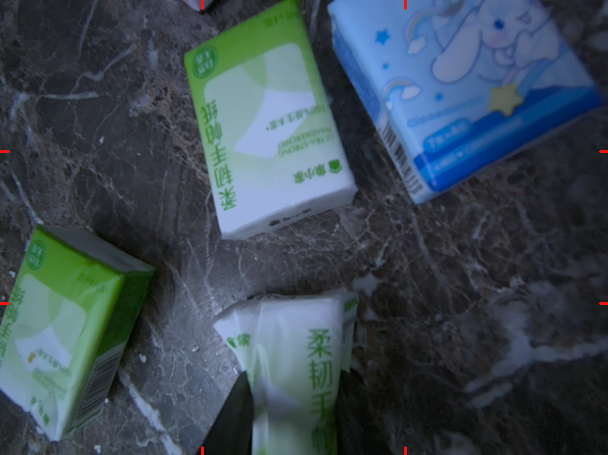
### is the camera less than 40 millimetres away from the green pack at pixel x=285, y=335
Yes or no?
No.

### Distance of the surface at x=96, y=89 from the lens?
145 millimetres.

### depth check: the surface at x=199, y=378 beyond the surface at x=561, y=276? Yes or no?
Yes.

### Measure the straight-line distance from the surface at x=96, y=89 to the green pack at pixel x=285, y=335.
170 millimetres.

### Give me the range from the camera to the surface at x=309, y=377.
78 millimetres.

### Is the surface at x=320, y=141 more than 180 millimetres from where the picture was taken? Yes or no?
No.

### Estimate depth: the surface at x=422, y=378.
103 millimetres.

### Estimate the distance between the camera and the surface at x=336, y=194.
90 millimetres.

